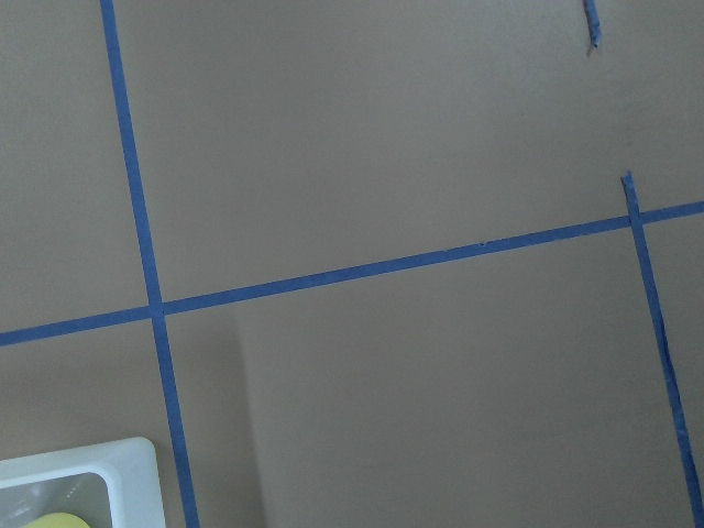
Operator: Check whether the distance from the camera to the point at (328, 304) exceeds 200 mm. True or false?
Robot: true
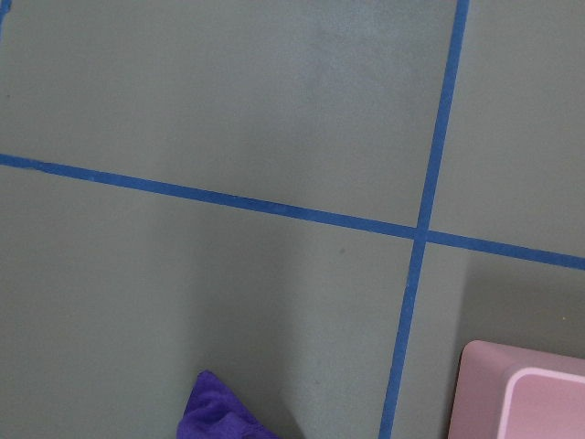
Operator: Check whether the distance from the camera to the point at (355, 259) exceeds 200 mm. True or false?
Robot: true
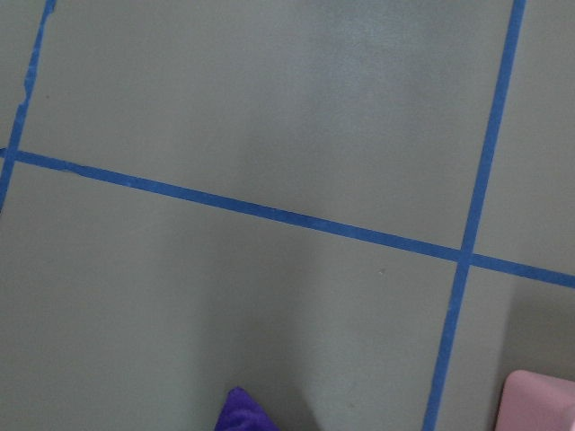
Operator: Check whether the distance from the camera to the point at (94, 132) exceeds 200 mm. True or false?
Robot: true
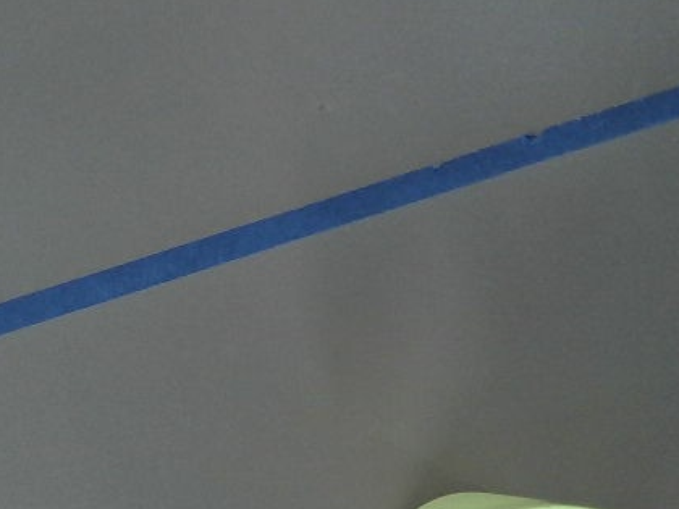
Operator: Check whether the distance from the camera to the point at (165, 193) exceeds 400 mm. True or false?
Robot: false
